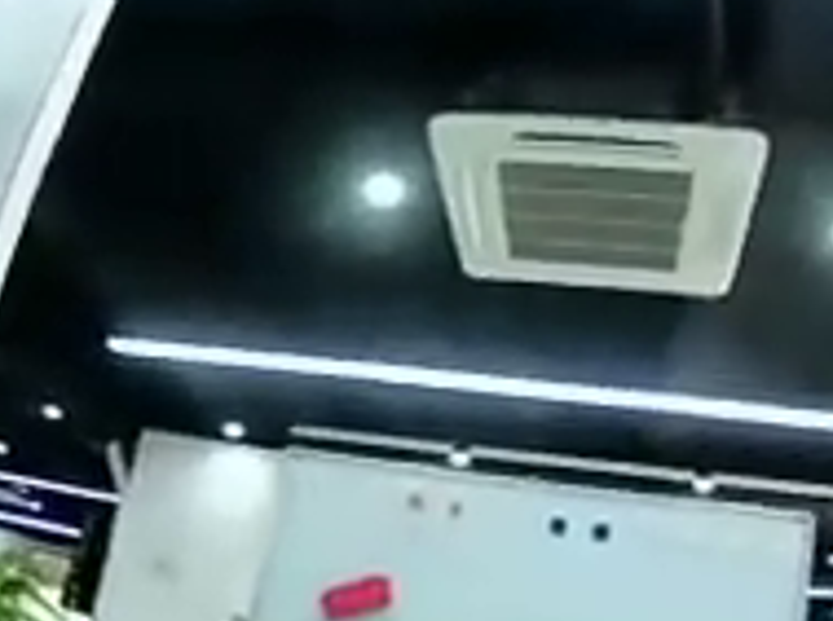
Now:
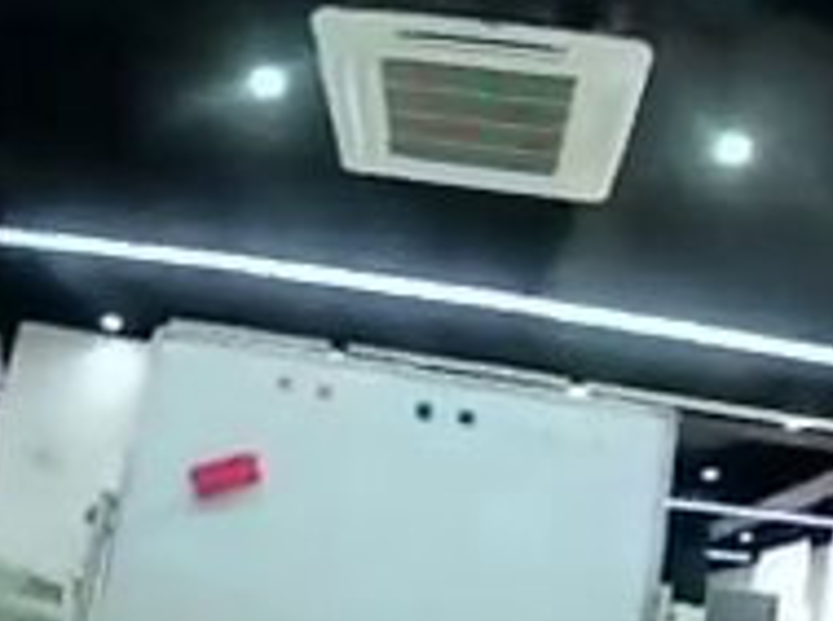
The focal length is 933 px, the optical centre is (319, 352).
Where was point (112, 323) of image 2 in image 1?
[234, 431]
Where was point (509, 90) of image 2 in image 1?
[626, 187]
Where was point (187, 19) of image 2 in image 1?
[301, 128]
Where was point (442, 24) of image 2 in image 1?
[558, 124]
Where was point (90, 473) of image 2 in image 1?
[216, 588]
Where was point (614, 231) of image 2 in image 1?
[735, 319]
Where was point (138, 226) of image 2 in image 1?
[259, 336]
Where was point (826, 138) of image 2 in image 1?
out of view
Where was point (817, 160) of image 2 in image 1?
out of view
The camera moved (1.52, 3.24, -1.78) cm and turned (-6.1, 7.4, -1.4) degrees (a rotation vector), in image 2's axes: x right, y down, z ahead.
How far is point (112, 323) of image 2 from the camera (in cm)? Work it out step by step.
Match in image 1: (234, 431)
Lens distortion: small
Without the rotation = (234, 431) rotated by (6.1, -7.4, 1.4) degrees = (110, 328)
Disparity in y = 328 - 323 = 5 px, too small to triangulate
Depth by eye: about 558.9 cm
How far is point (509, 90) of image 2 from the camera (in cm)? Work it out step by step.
Match in image 1: (626, 187)
Lens distortion: too large to triangulate
Depth by eye: about 260.5 cm
